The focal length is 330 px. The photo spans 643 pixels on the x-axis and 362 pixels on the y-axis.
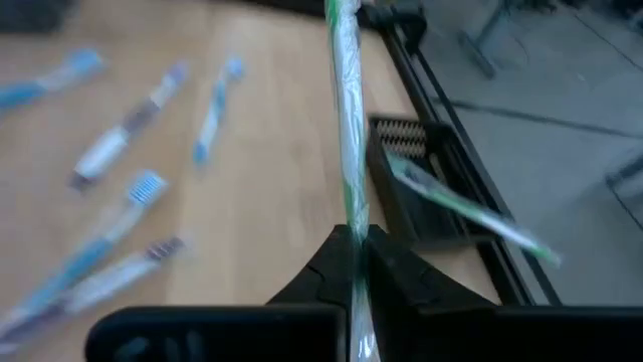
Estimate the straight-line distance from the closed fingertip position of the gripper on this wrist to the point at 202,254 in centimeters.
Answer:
19.1

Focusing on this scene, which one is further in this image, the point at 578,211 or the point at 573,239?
the point at 578,211

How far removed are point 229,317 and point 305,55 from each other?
497 millimetres

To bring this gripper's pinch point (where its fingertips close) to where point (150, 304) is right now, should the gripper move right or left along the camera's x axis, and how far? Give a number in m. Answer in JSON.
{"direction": "left", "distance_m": 0.134}

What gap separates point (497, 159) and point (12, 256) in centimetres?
218.0

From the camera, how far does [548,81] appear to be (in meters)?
2.914

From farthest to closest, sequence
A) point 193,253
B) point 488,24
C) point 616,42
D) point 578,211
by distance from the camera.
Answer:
point 616,42, point 488,24, point 578,211, point 193,253

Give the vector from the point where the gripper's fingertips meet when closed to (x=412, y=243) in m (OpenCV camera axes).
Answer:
(0.065, 0.034, 0.170)

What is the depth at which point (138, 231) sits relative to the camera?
0.846 ft

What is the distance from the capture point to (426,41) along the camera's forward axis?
2.722m

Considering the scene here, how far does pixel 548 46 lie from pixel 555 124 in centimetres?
160.3

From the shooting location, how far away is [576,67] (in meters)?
3.354

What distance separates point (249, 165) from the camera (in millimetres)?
330

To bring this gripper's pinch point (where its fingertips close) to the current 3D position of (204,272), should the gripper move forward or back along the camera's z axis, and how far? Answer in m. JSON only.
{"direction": "forward", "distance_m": 0.144}

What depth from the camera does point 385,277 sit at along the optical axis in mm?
75

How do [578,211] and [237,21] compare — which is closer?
[237,21]

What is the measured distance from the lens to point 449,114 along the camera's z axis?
2.141 metres

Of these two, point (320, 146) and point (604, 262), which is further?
point (604, 262)

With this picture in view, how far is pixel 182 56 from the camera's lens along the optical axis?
0.406 m

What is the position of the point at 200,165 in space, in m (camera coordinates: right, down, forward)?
(-0.120, -0.017, 0.314)

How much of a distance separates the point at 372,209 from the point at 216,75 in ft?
0.825

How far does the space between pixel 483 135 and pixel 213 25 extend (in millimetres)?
2029

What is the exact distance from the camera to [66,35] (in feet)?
1.220

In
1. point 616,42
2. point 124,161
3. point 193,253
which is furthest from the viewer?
point 616,42

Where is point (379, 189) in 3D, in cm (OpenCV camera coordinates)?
(5.8, 0.7, 34.2)

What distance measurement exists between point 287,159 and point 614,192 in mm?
2617

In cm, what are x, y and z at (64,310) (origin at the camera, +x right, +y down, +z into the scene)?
(-16.6, 8.1, 20.6)
